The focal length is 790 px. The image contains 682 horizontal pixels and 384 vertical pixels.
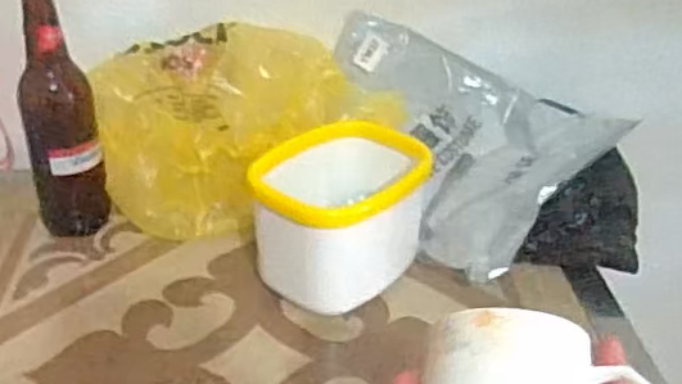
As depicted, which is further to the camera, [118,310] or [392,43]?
[392,43]

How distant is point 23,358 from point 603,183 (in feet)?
1.850

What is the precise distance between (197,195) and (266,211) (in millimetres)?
145

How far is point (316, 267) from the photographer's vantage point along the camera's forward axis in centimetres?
69.1

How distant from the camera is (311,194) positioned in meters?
0.682

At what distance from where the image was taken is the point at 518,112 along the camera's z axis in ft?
2.845

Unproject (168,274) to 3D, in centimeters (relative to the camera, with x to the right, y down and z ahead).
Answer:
(-15.6, 7.5, 72.4)

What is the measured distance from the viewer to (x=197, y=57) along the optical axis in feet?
2.727

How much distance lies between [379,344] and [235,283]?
0.163 m

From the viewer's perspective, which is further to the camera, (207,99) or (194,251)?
(207,99)

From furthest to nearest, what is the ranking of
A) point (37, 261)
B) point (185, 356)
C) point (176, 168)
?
point (176, 168) → point (37, 261) → point (185, 356)

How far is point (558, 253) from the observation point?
0.774 meters

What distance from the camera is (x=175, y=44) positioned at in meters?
0.832

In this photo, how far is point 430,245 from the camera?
0.799 metres

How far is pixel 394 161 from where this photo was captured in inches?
27.24

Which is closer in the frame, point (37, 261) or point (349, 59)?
point (37, 261)

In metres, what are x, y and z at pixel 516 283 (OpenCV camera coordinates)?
(0.167, 0.087, 0.745)

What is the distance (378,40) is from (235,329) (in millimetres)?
371

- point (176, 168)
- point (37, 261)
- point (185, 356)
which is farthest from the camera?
point (176, 168)

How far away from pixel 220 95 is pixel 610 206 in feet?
1.358

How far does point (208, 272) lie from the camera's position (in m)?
0.726

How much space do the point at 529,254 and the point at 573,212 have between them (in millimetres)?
66

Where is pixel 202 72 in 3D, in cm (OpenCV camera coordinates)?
(-14.6, -12.6, 82.9)
